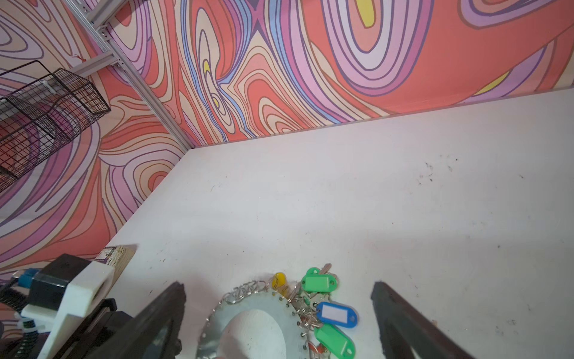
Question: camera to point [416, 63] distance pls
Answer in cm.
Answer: roughly 42.3 centimetres

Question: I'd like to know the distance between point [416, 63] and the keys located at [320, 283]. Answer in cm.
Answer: roughly 45.4 centimetres

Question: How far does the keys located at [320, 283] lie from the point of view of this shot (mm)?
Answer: roughly 287 millimetres

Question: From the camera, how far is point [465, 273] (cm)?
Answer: roughly 23.2 centimetres

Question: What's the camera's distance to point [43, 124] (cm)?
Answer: roughly 50.7 centimetres

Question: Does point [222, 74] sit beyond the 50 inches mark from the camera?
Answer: no

